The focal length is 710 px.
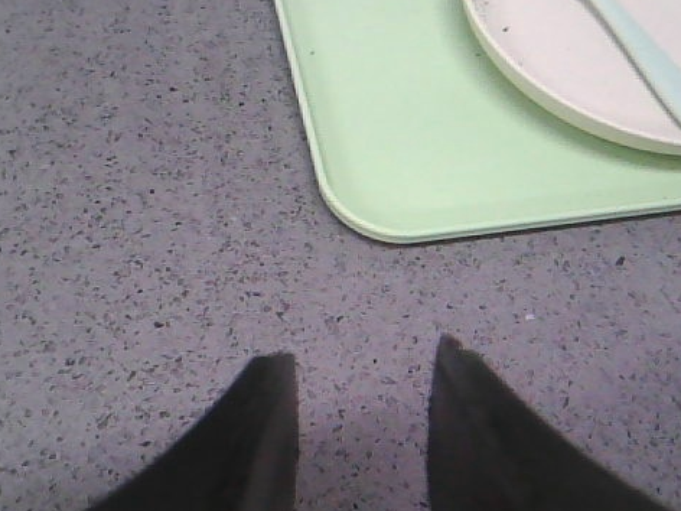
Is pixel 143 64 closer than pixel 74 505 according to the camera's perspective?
No

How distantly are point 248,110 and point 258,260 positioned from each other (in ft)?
0.27

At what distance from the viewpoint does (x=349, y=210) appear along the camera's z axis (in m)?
0.30

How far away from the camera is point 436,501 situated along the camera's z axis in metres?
0.11

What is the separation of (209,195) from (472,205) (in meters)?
0.11

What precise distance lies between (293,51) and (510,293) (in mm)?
150

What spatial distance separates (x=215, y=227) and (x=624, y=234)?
0.18 metres

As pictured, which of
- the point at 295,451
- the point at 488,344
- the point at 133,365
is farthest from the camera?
the point at 488,344

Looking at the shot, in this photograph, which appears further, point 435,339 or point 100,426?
point 435,339

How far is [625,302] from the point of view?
294 millimetres

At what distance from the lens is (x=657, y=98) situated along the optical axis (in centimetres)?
35.0

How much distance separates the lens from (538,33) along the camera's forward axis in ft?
1.21

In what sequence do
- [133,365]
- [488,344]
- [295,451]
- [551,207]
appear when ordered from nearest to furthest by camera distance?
[295,451], [133,365], [488,344], [551,207]

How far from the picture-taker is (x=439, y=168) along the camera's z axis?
319 mm

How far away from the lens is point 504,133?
0.34 meters

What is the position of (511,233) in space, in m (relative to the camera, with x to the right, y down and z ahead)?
(0.075, -0.010, 0.307)

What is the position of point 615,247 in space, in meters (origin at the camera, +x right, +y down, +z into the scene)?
(0.121, -0.004, 0.309)

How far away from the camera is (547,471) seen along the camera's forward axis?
0.255ft

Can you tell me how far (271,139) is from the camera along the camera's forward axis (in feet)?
1.04

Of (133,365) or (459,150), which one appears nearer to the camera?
(133,365)

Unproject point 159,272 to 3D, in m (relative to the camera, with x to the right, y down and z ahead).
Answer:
(-0.070, 0.006, 0.277)

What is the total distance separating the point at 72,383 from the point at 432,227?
14.5cm
